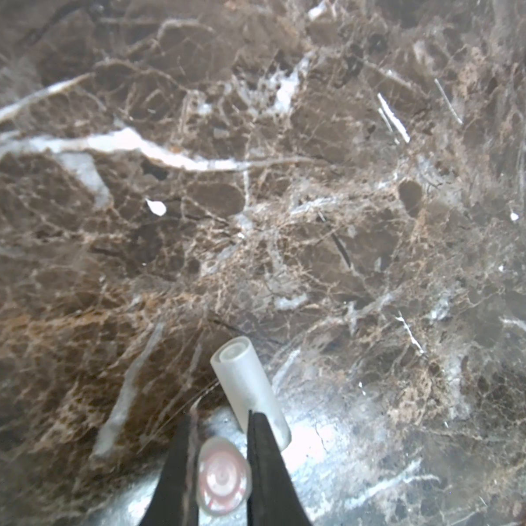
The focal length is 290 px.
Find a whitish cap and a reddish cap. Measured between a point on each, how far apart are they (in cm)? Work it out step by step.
Whitish cap: at (249, 392), depth ≈ 9.7 cm
Reddish cap: at (222, 476), depth ≈ 6.8 cm
Offset in the image plane ≈ 1.1 cm
Depth offset = 9.7 - 6.8 = 2.9 cm
Total distance = √(offset in the image plane² + depth offset²) = √(1.1² + 2.9²) = 3.1 cm
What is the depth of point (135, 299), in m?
0.096
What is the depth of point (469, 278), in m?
0.158
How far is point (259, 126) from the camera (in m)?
0.113
